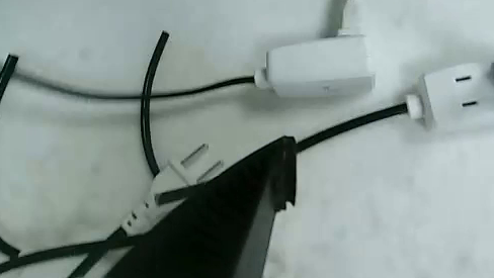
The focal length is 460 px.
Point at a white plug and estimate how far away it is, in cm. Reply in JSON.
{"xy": [458, 97], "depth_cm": 20.8}
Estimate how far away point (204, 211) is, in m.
0.100
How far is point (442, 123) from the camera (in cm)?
20.9
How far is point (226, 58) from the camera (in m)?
0.259
